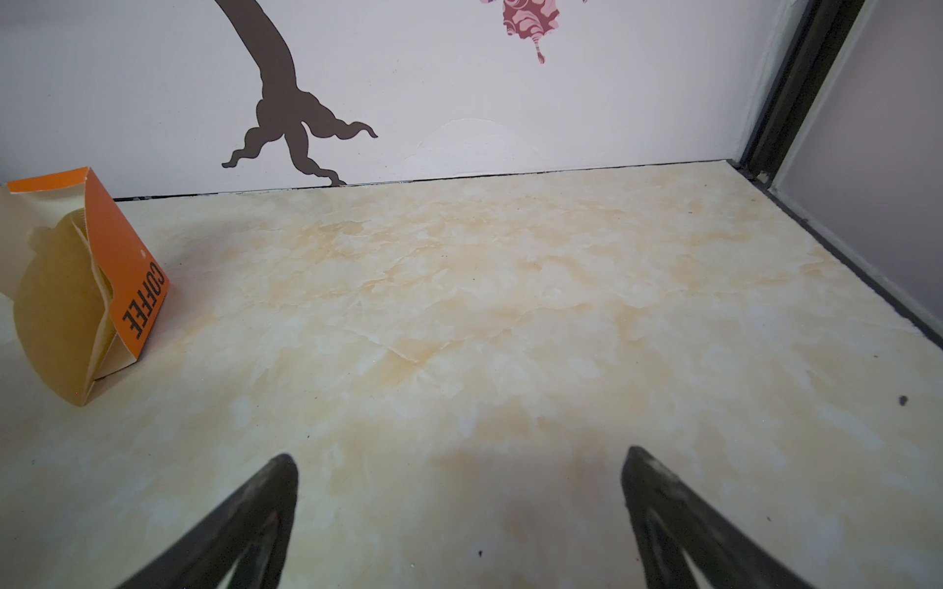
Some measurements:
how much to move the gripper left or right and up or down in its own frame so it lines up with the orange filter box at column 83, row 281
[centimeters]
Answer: Move 26.6 centimeters left and 2.0 centimeters down.
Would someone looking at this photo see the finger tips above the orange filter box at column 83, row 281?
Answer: No.
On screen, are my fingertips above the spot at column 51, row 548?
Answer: Yes.
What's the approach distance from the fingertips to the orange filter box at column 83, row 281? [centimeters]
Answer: Approx. 15.3 centimeters.
